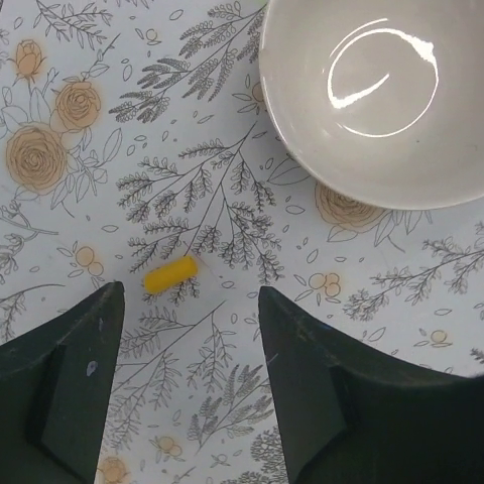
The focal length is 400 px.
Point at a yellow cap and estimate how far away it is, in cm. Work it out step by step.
Location: (183, 269)
Opposite edges: (145, 287), (196, 262)
Span in pixels = sqrt((196 - 145)^2 + (287 - 262)^2) = 57 px
Physical span ≈ 3.3 cm
Depth = focal length * physical span / span in pixels = 400 * 3.3 / 57 = 23.2 cm
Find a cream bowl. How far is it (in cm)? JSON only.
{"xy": [395, 96], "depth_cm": 18.8}
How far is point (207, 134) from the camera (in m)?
0.217
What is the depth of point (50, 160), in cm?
23.4
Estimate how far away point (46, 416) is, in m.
0.075
